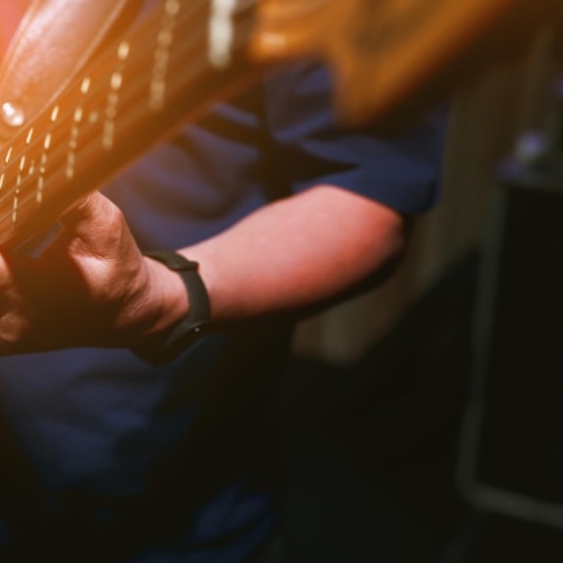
**How far away from the viewer does pixel (386,46) sit?**
It's roughly 547 mm from the lens.

**Camera-to-wristwatch located at (188,324) range?**
Around 813 mm.

**Estimate depth: pixel (69,467).**
Pixel (69,467) sits about 956 mm away.

